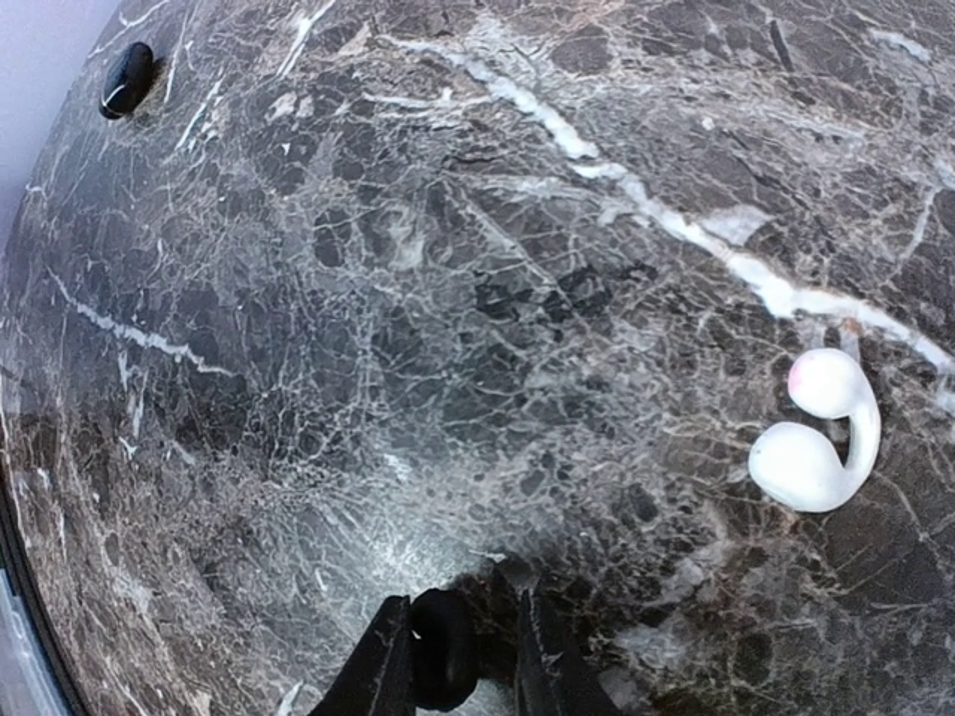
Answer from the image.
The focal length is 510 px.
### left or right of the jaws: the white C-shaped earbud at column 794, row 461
Right.

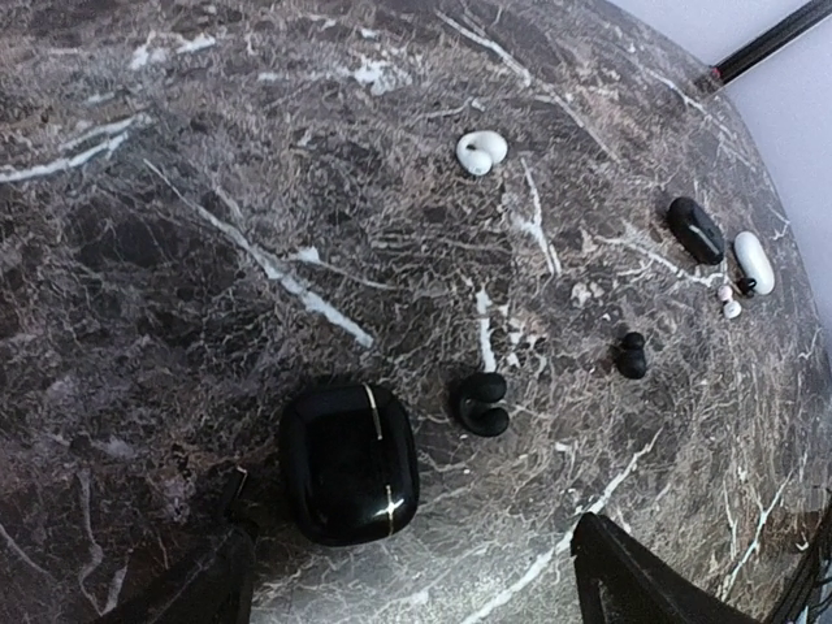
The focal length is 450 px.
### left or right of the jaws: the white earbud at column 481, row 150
Right.

